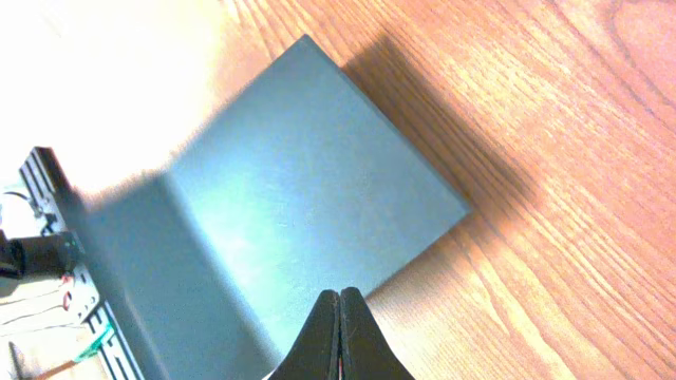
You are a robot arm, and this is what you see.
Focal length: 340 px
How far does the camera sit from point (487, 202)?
30.8 centimetres
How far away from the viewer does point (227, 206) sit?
31.0 centimetres
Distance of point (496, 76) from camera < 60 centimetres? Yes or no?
yes
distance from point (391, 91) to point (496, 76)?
9.8 centimetres
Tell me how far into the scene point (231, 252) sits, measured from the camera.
30.4 centimetres
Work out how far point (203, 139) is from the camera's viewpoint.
32.7 centimetres
